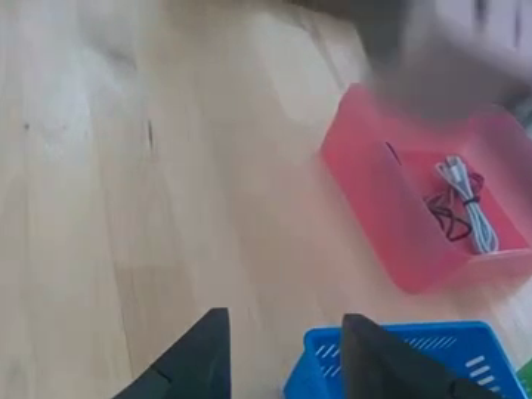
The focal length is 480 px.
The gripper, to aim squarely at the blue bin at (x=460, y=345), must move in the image down.
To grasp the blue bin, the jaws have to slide right.
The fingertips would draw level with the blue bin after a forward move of 18.9 centimetres.
